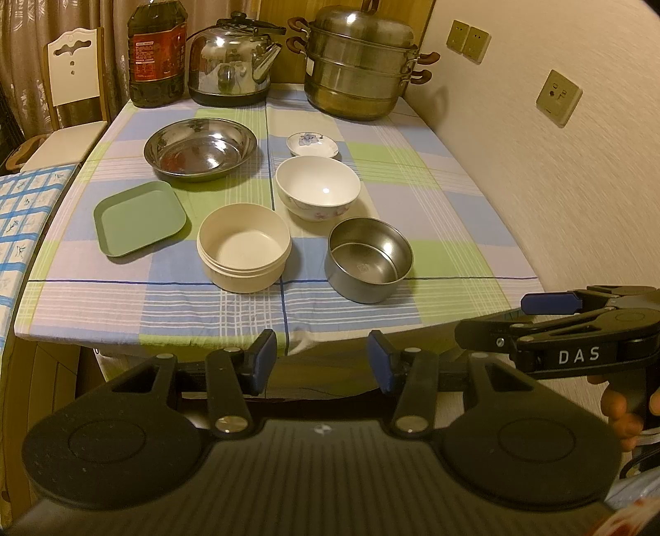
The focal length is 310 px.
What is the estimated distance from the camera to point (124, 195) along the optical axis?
425 millimetres

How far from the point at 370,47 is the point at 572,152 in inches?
19.04

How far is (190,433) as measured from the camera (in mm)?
53

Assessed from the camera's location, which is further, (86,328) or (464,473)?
(86,328)

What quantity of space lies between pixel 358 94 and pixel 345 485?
30.22 inches

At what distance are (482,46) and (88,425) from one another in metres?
0.872

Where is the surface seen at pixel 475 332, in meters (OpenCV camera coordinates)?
(0.093, 0.044, 0.167)

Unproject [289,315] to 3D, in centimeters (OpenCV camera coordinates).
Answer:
(-4.0, 6.4, 36.5)

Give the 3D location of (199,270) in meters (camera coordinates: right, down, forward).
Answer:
(-0.161, 0.012, 0.381)

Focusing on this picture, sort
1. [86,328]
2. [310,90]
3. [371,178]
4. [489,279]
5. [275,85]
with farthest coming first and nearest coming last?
1. [275,85]
2. [310,90]
3. [371,178]
4. [489,279]
5. [86,328]

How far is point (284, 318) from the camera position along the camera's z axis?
1.183 ft

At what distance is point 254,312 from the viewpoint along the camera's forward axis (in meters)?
0.360

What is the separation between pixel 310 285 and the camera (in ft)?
1.308

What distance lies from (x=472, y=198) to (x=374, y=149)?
24.3cm

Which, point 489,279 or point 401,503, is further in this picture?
point 489,279

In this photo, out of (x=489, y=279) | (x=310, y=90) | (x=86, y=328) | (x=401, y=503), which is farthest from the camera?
(x=310, y=90)

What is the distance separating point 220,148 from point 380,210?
1.059 ft

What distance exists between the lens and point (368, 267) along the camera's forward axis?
0.431 m

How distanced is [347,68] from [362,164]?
25.6 cm

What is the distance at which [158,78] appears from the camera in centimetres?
58.2

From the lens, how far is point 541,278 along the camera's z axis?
48.6cm

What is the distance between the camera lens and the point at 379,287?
0.364 m

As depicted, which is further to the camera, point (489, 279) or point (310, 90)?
point (310, 90)
